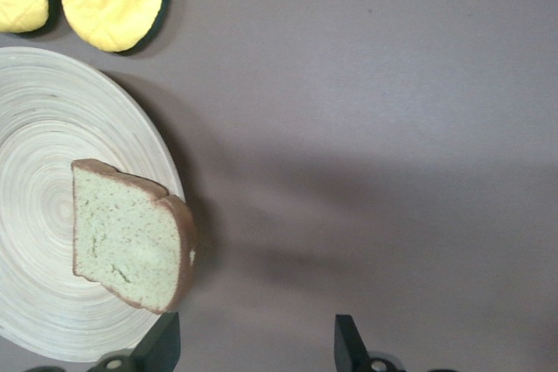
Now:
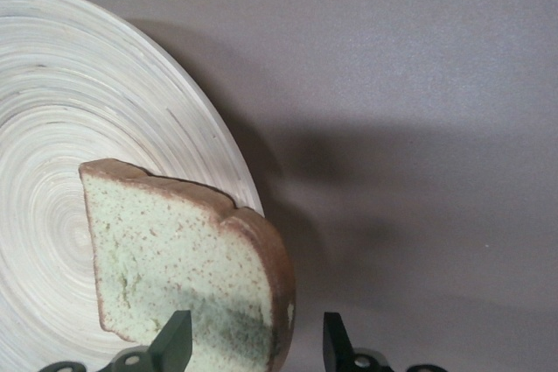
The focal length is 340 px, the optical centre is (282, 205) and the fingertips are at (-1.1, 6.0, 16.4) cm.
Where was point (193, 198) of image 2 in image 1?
[143, 186]
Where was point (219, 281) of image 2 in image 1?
[153, 236]
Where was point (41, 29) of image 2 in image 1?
[58, 76]
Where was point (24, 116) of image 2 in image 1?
[35, 125]
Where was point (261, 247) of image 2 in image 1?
[177, 215]
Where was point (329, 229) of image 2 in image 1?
[231, 216]
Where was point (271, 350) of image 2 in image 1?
[179, 276]
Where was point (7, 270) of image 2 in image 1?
[4, 232]
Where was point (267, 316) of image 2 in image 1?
[177, 255]
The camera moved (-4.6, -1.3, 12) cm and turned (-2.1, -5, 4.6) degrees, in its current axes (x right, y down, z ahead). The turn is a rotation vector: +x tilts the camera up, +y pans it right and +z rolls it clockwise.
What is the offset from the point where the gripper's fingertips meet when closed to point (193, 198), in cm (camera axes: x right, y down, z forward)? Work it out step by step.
In image 1: (143, 186)
Lens distortion: small
With the camera's turn undone = (143, 186) rotated by (2.1, 5, -4.6) degrees = (175, 184)
Shift in x = 175 - 193 = -18 px
Pixels from centre = 175 - 282 = -107 px
Depth = (focal length * move right - pixels from centre * move ahead) / shift = (340 * (-4.6) - (-107) * 12) / (-18) = (-1564 - (-1284)) / (-18) = -280 / (-18) = 15.6 cm
Right of the camera = (x - centre x) * depth / focal length = (193 - 282) * 15.6 / 340 = -4.1 cm
Down from the camera = (y - centre y) * depth / focal length = (198 - 205) * 15.6 / 340 = -0.3 cm
From the fingertips = (right, down, depth) - fingertips = (-4.1, -0.3, 15.6) - (-1.1, 6.0, 16.4) = (-3.0, -6.3, -0.8) cm
If I closed now, would that point be between the fingertips? no
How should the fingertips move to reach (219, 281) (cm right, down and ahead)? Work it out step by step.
In image 1: (153, 236)
Lens distortion: small
With the camera's turn undone = (153, 236) rotated by (2.1, 5, -4.6) degrees = (189, 232)
Shift in y = 232 - 281 = -49 px
Pixels from centre = 232 - 205 = 27 px
Depth = (focal length * move down - pixels from centre * move ahead) / shift = (340 * (-1.3) - 27 * 12) / (-49) = (-442 - 324) / (-49) = -766 / (-49) = 15.6 cm
Right of the camera = (x - centre x) * depth / focal length = (219 - 282) * 15.6 / 340 = -2.9 cm
Down from the camera = (y - centre y) * depth / focal length = (281 - 205) * 15.6 / 340 = 3.5 cm
From the fingertips = (right, down, depth) - fingertips = (-2.9, 3.5, 15.6) - (-1.1, 6.0, 16.4) = (-1.8, -2.5, -0.8) cm
If I closed now, would that point be between the fingertips? no
